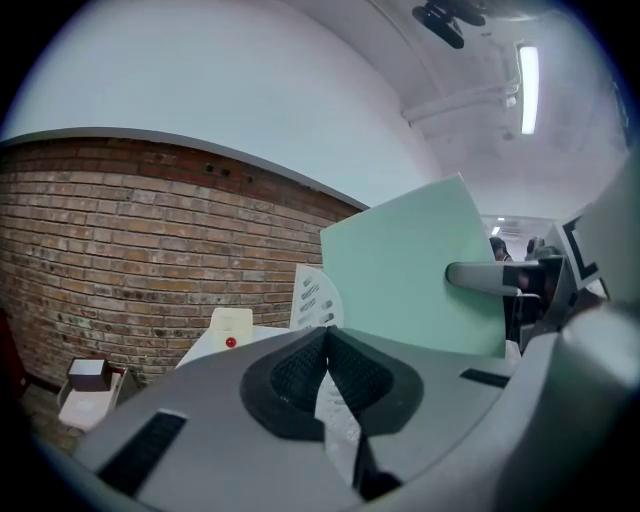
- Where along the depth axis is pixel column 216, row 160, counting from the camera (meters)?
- 0.523 m
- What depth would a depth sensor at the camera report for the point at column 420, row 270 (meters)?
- 0.158 m
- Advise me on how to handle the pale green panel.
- Grip it gently by an edge and keep it flat so that it doesn't bend or crease.
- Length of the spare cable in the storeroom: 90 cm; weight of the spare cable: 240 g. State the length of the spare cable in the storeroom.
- 90 cm
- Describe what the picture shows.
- A wide-angle view from a gripper shows its grey and black jaws in front of a pale green sheet-like panel, with a brick wall topped by white on the left and a lit ceiling on the right.
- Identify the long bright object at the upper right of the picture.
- It is a lit ceiling light.
